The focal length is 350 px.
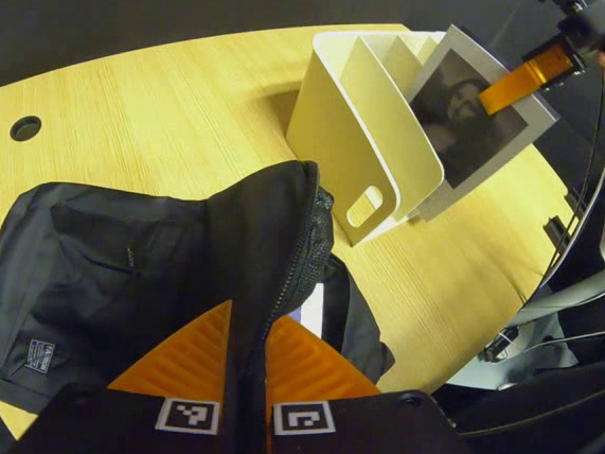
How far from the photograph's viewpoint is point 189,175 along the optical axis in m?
0.445

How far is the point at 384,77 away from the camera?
1.270 feet

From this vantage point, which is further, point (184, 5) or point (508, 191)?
point (508, 191)

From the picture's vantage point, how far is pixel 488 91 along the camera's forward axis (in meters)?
0.309

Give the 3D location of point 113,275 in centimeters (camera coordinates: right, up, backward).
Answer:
(-19.3, -6.4, -31.4)

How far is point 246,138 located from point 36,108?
0.386 m

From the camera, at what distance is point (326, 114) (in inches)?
15.33

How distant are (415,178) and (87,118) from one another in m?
0.509

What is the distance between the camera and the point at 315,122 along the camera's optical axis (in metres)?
0.422

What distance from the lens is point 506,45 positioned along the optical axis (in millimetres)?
982

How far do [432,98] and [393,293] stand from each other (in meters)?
0.294

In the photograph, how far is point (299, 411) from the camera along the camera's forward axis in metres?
0.074

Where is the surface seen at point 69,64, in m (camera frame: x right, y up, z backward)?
(-0.424, 0.334, -0.447)

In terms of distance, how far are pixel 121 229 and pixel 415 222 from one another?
1.364ft

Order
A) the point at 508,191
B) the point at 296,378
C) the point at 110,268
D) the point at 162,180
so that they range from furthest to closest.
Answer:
the point at 508,191 → the point at 162,180 → the point at 110,268 → the point at 296,378

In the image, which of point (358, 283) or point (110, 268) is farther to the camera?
point (358, 283)

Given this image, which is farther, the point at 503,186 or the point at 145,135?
the point at 503,186

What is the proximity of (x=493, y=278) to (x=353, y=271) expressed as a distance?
26.8 cm

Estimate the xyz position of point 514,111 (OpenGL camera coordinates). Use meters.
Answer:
(0.237, 0.125, -0.296)

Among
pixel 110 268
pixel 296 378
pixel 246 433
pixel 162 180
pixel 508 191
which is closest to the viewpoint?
pixel 246 433

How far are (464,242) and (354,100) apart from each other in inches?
12.40

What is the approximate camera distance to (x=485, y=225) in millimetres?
553

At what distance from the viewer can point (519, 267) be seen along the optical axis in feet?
1.756
